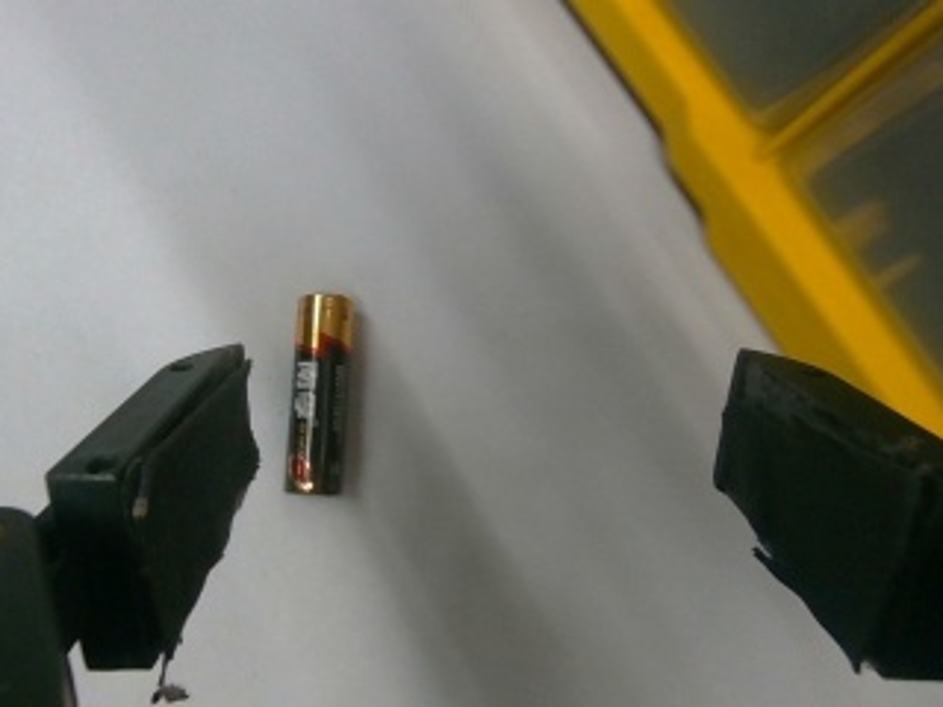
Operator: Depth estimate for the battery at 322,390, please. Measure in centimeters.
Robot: 15.4
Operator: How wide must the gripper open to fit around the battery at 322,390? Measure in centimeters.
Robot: 1.4
